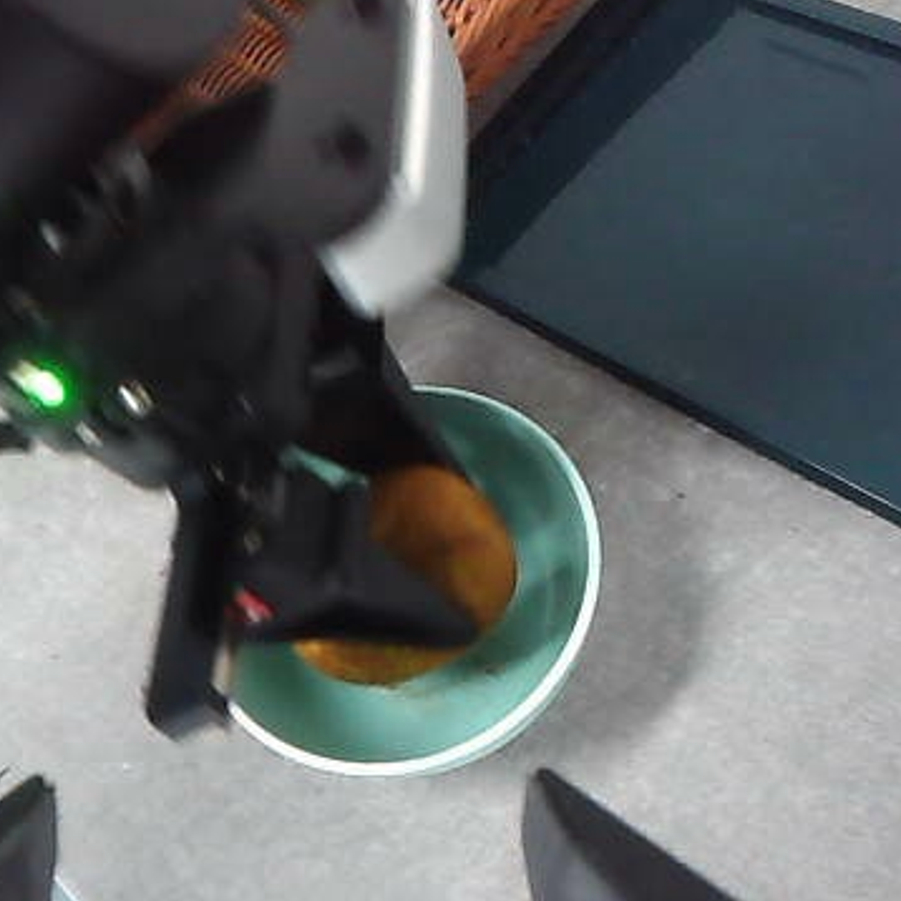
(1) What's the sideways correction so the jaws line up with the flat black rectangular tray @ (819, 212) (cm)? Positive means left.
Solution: -18.0
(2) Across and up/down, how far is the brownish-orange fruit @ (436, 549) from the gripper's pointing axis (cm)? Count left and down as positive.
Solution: [-3.9, 3.8]
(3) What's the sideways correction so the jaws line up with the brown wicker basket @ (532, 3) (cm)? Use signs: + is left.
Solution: -9.1
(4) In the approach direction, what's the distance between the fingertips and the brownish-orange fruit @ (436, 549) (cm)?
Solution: 17.2
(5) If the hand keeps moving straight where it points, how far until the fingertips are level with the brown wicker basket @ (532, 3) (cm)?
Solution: 36.0
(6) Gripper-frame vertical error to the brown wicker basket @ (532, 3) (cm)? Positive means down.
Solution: -10.4
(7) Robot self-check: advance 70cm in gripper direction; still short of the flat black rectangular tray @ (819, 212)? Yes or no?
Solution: No
